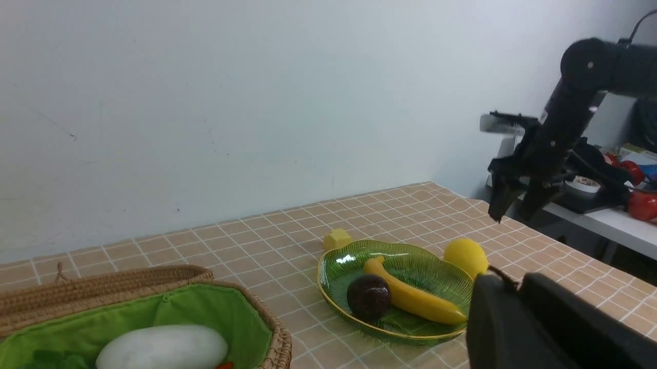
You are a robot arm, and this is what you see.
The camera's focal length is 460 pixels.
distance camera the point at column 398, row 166 I'd say 123.2 cm.
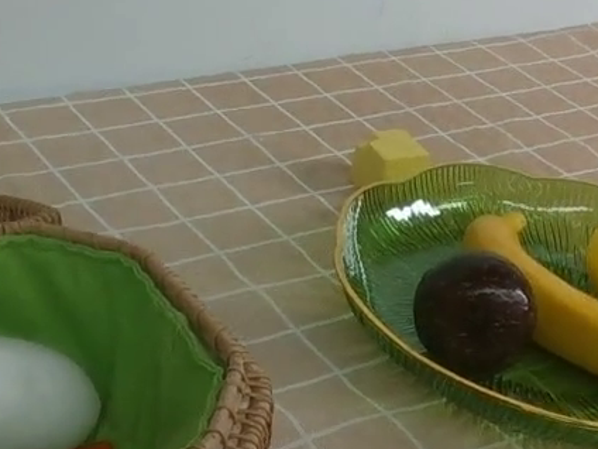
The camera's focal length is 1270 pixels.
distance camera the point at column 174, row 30 I'd say 95.1 cm.
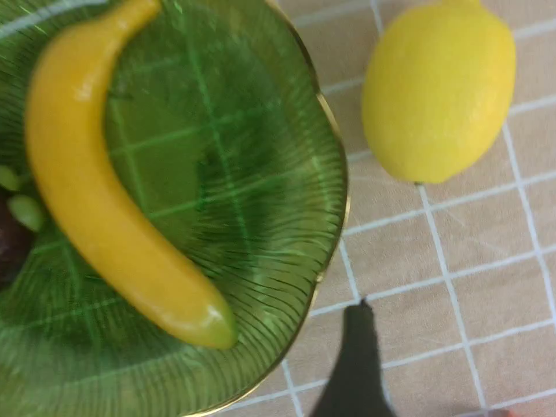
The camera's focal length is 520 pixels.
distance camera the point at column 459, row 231 I'd say 28.1 cm.
